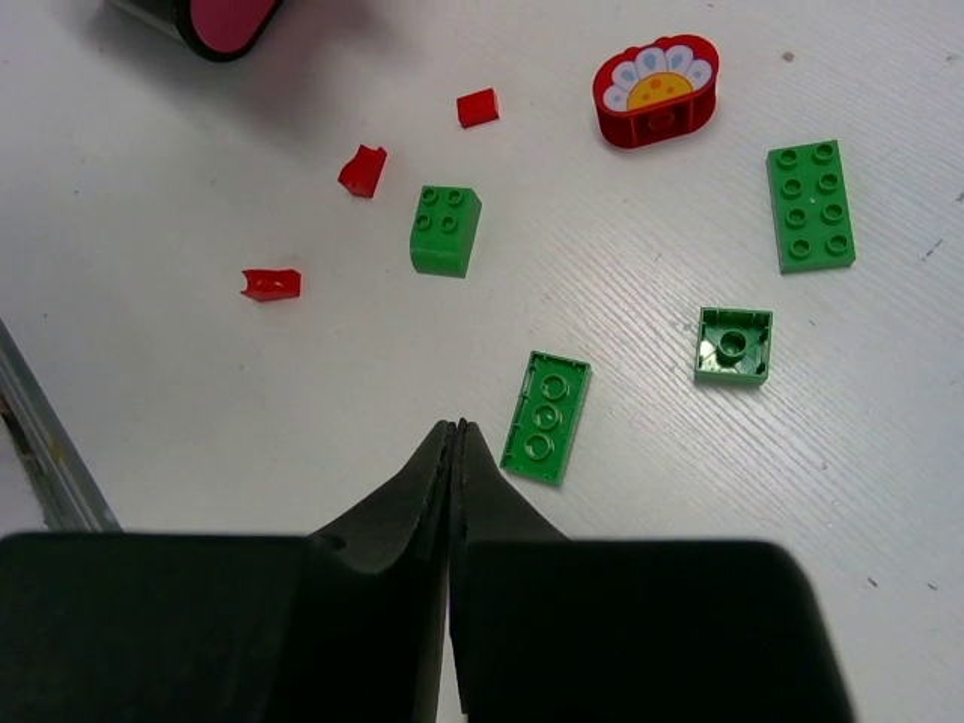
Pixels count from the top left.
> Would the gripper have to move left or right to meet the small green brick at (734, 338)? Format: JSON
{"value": "right"}
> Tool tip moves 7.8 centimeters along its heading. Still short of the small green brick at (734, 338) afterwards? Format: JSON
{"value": true}
